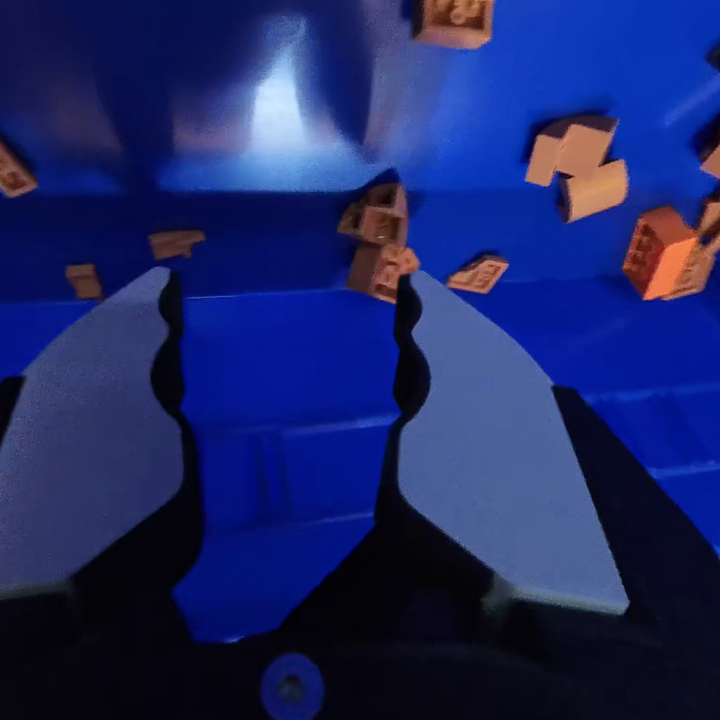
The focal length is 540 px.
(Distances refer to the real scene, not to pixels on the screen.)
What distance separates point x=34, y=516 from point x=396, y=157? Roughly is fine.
Approx. 12 cm

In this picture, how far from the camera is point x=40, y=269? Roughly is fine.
Approx. 15 cm

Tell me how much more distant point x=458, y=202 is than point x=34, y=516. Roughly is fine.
Approx. 10 cm

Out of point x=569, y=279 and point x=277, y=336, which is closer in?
Point x=277, y=336

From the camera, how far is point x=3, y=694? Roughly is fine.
Approx. 5 cm

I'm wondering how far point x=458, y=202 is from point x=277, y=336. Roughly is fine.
Approx. 7 cm

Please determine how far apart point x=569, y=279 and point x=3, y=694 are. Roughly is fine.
Approx. 21 cm

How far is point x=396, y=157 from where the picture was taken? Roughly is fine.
Approx. 15 cm

